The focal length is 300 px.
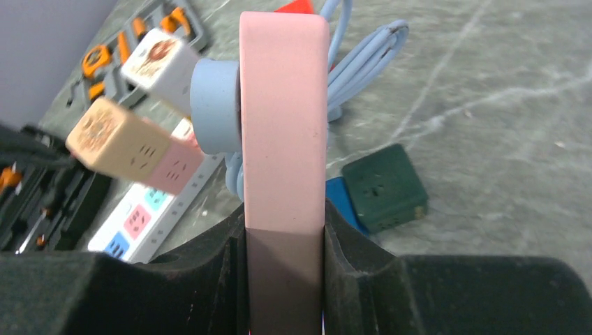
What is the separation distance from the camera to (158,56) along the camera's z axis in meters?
0.273

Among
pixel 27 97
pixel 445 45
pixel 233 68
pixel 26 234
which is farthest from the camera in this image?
pixel 27 97

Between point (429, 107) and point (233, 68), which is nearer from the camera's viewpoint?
point (233, 68)

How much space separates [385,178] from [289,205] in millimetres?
165

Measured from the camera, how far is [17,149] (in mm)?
113

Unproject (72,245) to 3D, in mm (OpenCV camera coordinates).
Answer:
(-334, 116, 438)

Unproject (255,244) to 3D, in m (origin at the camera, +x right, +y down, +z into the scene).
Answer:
(-0.015, 0.026, 0.102)

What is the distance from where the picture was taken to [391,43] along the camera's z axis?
213mm

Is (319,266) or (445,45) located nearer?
(319,266)

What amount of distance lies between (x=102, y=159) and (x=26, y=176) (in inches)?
15.65

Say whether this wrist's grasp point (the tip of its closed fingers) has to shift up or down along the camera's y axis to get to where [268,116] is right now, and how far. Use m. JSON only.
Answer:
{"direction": "up", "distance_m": 0.034}

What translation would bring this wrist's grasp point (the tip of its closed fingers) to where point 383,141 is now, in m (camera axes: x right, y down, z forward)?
(0.093, -0.045, 0.171)

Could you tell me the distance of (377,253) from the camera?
0.261 feet

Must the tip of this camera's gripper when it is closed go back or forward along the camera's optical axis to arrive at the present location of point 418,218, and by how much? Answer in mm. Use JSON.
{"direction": "forward", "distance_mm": 120}

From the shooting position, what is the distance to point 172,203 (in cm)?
36.5

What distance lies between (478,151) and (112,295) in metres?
0.308

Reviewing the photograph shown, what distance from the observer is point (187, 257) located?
0.247 ft

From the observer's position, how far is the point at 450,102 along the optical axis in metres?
0.308

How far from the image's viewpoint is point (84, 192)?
434 millimetres

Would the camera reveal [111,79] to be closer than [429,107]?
No

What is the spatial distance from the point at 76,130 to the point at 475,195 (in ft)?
1.206

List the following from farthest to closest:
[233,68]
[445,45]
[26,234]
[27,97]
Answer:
[27,97]
[26,234]
[445,45]
[233,68]

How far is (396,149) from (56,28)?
0.758 meters

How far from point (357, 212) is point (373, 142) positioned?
0.346ft

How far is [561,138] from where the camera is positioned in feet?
0.849

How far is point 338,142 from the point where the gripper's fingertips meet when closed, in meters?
0.202

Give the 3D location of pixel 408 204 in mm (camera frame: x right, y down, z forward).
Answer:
(84, 30, 238)
